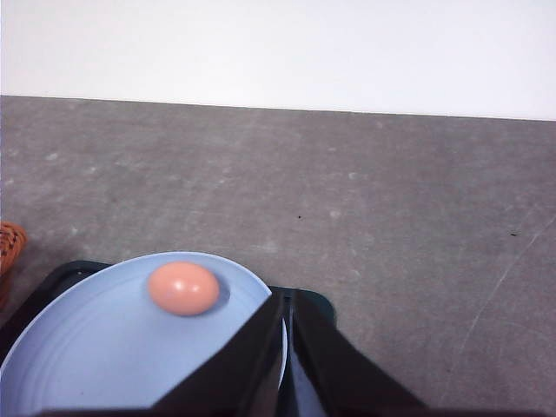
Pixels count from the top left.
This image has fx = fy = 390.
- Which is the far one, the pinkish-brown egg or the spot at pixel (122,160)? If something is missing from the image, reply "missing".
- the spot at pixel (122,160)
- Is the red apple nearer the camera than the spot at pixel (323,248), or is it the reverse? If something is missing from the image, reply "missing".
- missing
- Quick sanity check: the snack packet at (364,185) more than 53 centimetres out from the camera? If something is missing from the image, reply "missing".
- missing
- camera to the spot at pixel (426,216) distance pls
Measure in centimetres.
- 44.6 centimetres
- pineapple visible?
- no
- Point to a light-blue plate. If something is missing from the image, reply "missing".
- (96,348)
- Could you tell me how far apart the spot at pixel (334,75) and the spot at pixel (210,95) really are? Measure in centimetres.
- 22.0 centimetres
